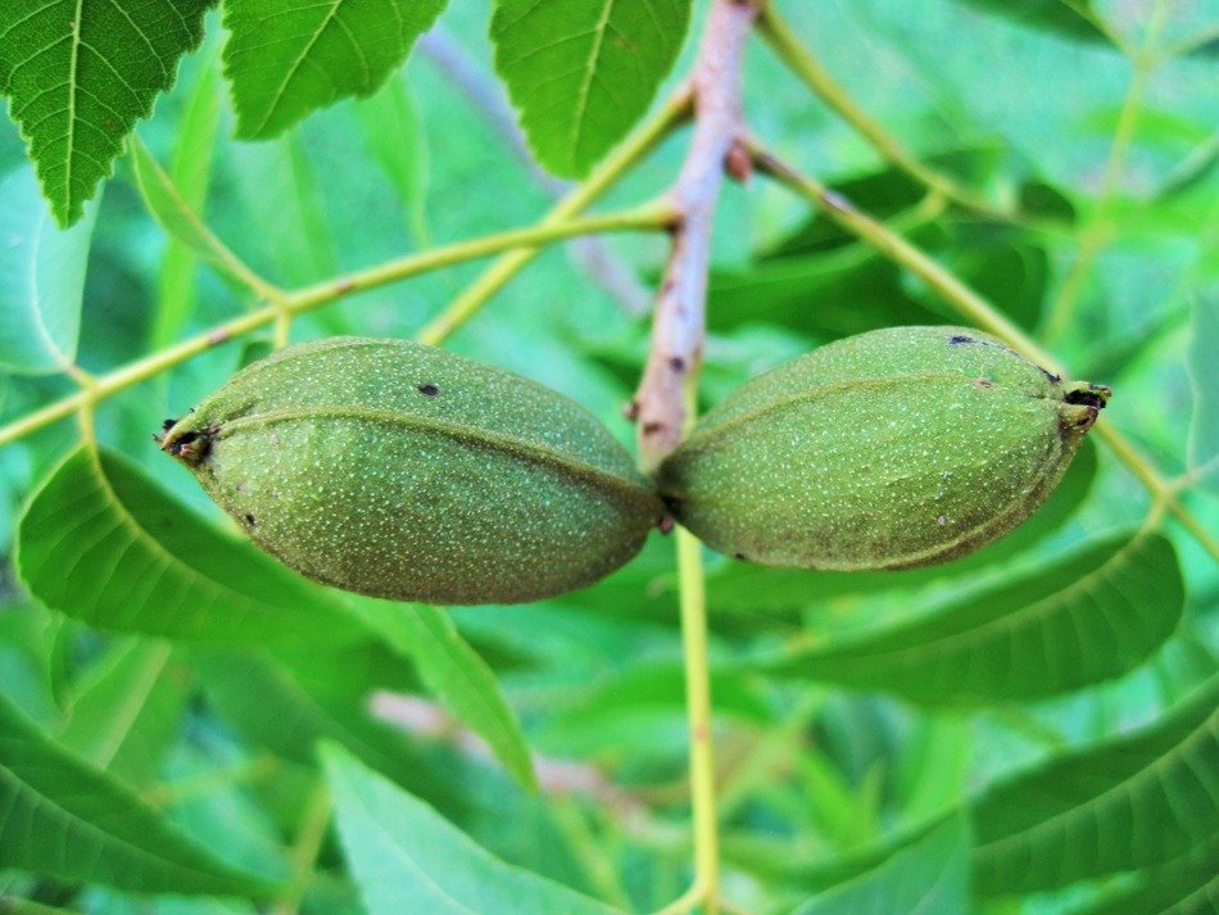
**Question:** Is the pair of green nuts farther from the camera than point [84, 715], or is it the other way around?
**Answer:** Point [84, 715]

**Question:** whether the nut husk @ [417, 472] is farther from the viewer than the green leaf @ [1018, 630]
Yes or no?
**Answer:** No

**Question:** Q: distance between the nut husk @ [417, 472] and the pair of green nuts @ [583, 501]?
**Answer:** 0.018m

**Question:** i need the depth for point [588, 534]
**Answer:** 0.175m

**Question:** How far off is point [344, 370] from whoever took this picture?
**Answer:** 0.165m

